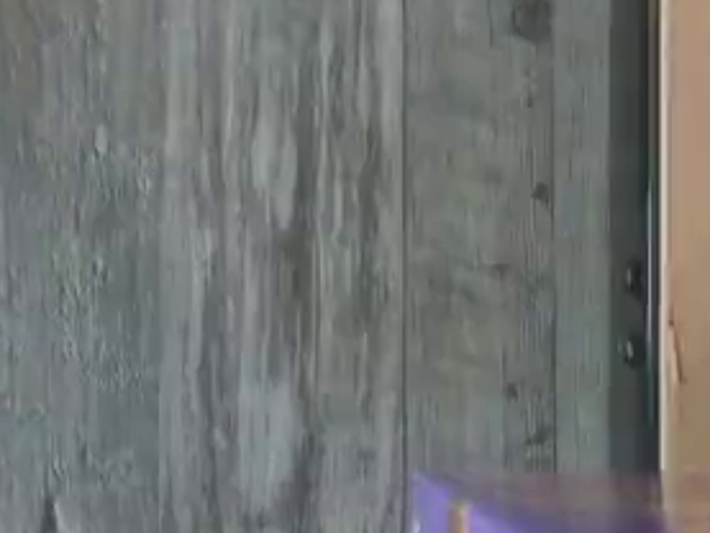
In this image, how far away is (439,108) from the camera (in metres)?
0.483

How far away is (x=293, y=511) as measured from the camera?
1.538 ft

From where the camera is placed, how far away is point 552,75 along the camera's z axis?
48.7 cm

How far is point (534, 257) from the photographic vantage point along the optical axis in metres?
0.482

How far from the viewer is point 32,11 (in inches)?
18.67

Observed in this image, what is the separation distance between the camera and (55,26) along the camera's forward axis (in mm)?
474

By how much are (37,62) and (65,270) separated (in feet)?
0.209

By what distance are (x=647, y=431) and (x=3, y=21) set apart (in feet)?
0.747

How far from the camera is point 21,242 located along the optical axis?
46.8cm

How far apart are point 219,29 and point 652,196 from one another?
0.477 ft

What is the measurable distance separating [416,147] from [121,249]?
0.096 m

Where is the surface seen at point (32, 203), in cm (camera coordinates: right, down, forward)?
(-9.8, -1.9, 47.0)

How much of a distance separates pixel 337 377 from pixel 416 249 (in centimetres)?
4.7

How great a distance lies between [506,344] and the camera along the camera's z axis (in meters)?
0.479

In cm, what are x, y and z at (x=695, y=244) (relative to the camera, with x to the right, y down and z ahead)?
(9.2, -0.6, 41.7)

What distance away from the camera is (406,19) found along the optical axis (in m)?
0.484

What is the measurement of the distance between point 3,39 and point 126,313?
91 millimetres

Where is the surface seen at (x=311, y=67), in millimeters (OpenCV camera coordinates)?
(-14, -62, 480)
